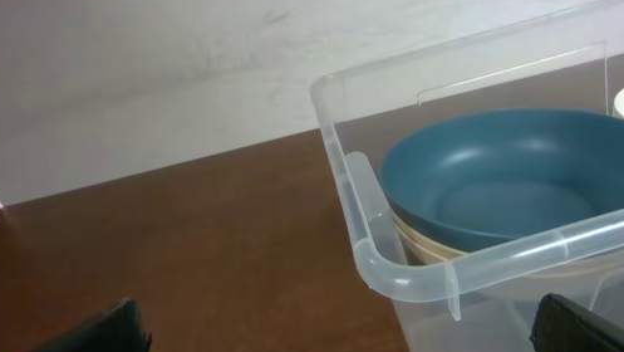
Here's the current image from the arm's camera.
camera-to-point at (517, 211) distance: 314 millimeters
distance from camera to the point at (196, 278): 399 millimeters
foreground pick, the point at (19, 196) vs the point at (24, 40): the point at (24, 40)
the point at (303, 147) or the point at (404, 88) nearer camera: the point at (404, 88)
